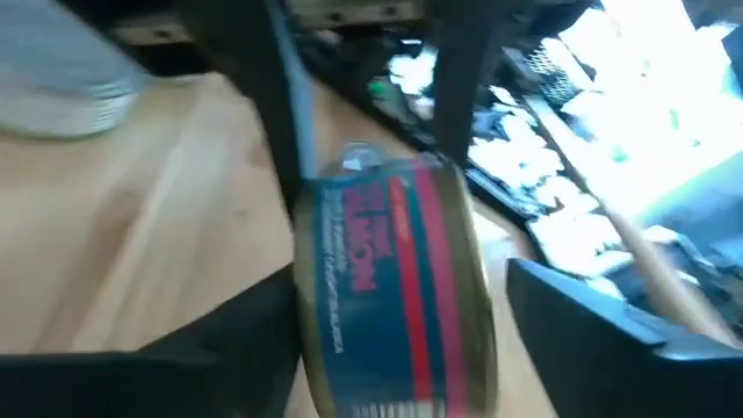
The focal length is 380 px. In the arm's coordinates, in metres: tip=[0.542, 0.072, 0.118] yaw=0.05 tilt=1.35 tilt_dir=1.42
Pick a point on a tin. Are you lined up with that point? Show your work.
Tin: at (389, 273)
Going straight down, the gripper lands at: (229, 410)
Gap right in the picture ≈ -0.019 m (measured in the arm's xy plane; from this camera angle, the point appears right of the landing spot)
Gap up in the picture ≈ -0.019 m (measured in the arm's xy plane; from this camera angle, the point appears above the landing spot)
Picture right, in the arm's axes = (cos(yaw), sin(yaw)) = (cos(0.05), sin(0.05)) = (0.999, 0.050)
Picture up, in the arm's axes = (-sin(yaw), cos(yaw)) = (-0.050, 0.999)
Move = gap right × picture right + gap up × picture up = -0.019 × (0.999, 0.050) + (-0.019) × (-0.050, 0.999) = (-0.018, -0.020) m
New position = tip + move = (0.542, 0.072) + (-0.018, -0.020) = (0.524, 0.052) m
Distance to move = √((-0.018)² + (-0.020)²) = 0.027 m
Lined up (within 0.02 m)? 0.027 ≥ 0.02, so no
